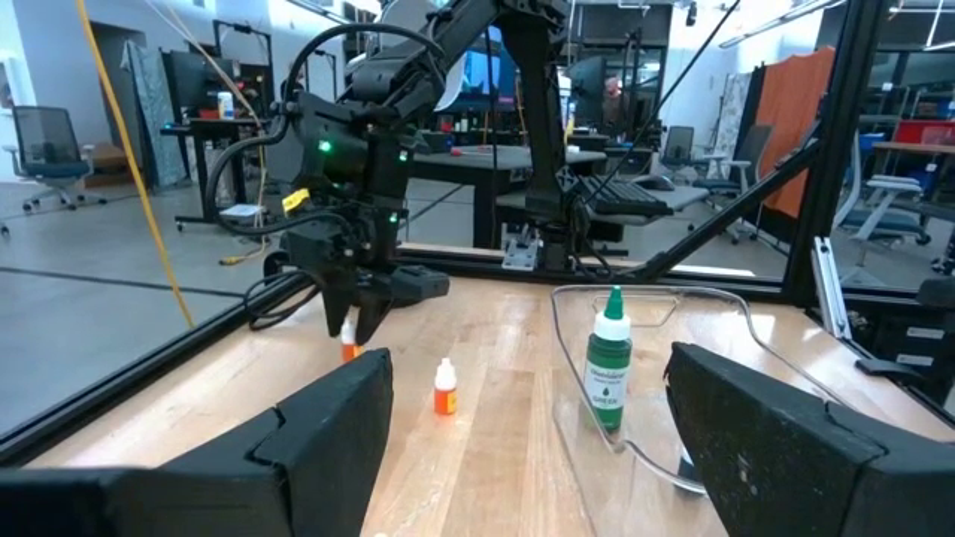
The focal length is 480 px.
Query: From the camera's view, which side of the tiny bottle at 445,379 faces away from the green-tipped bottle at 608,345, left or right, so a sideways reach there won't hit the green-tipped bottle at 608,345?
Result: Left
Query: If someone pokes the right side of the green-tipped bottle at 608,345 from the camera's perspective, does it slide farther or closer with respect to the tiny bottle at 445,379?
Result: Closer
